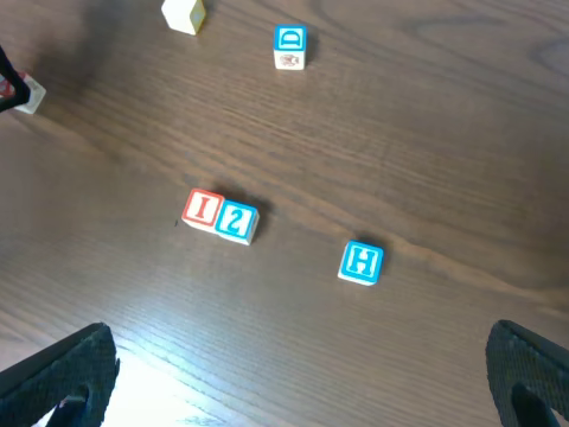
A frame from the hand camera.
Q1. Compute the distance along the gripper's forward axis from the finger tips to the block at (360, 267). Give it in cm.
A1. approximately 20.0 cm

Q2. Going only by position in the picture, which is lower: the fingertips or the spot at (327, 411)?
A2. the spot at (327, 411)

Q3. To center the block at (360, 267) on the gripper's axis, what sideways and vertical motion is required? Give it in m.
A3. 0.053 m to the right, 0.103 m down

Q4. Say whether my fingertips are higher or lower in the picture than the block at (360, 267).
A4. lower

